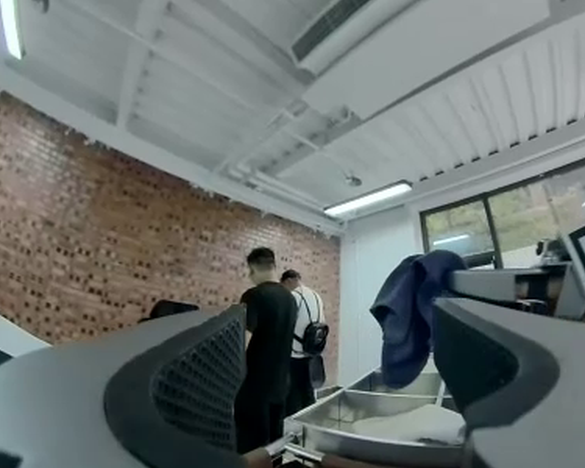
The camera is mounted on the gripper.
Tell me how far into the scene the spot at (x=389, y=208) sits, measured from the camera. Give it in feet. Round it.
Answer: 12ft
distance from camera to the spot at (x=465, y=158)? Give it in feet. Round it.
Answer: 8ft
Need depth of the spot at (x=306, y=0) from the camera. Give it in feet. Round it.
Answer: 3ft
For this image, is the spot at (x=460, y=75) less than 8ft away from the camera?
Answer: Yes
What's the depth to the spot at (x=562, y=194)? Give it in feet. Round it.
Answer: 6ft
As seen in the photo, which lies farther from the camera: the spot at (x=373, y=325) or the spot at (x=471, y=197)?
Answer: The spot at (x=373, y=325)
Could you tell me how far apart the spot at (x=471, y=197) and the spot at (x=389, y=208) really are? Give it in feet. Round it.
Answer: 4ft
